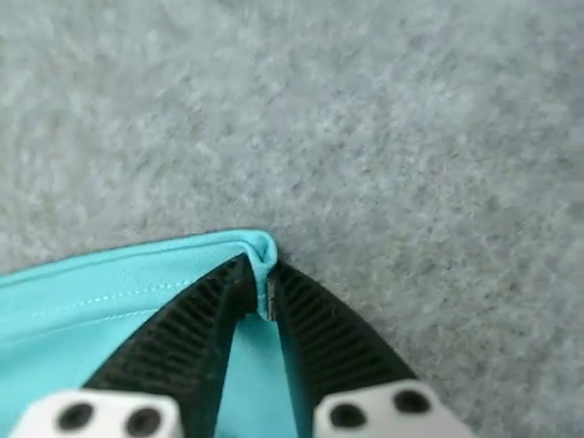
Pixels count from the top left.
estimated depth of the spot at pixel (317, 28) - 13 cm
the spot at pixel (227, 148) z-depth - 14 cm
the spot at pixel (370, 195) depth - 14 cm
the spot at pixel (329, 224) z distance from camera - 14 cm
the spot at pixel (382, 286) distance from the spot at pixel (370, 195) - 3 cm
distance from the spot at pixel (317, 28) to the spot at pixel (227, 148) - 5 cm
